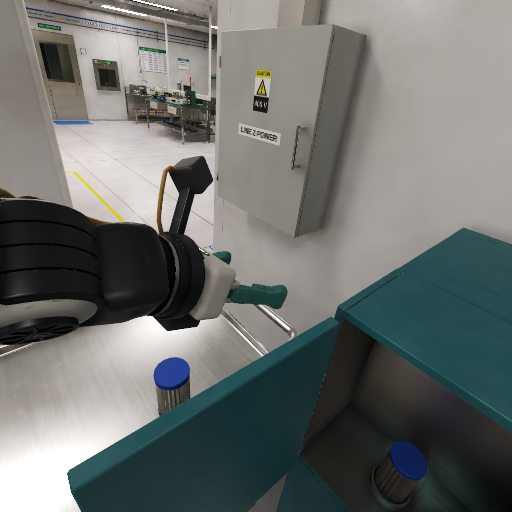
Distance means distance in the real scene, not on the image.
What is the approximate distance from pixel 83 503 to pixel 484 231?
989mm

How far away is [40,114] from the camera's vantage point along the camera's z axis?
1859mm

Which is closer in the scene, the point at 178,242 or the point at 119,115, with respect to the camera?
the point at 178,242

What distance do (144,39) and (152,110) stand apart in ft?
6.262

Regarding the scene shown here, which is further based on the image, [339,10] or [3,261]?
[339,10]

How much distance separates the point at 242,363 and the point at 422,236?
682mm

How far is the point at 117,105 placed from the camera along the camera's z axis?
9039 millimetres

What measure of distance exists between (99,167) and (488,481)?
18.262ft

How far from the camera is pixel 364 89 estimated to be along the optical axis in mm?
939

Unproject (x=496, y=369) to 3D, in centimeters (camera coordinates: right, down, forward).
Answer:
(30.9, 14.6, 37.6)

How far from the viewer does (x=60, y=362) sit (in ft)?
2.225

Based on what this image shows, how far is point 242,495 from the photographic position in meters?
0.512

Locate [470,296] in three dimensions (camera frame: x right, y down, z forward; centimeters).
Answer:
(37.7, 7.1, 51.4)

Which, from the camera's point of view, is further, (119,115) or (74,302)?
(119,115)

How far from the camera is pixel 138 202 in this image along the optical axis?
12.182 feet

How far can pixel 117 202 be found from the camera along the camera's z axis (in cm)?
365.2

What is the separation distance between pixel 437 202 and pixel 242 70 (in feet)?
2.682

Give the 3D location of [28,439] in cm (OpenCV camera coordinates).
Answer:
(-41.6, 33.6, 53.6)

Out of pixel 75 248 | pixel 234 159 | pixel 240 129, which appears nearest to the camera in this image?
pixel 75 248

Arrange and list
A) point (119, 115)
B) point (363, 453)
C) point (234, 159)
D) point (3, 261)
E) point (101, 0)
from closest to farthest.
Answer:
point (3, 261) < point (363, 453) < point (234, 159) < point (101, 0) < point (119, 115)

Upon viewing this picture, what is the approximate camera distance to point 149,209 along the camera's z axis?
3558mm

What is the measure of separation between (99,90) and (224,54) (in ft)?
31.465

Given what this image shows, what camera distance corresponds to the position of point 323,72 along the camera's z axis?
84.2 cm
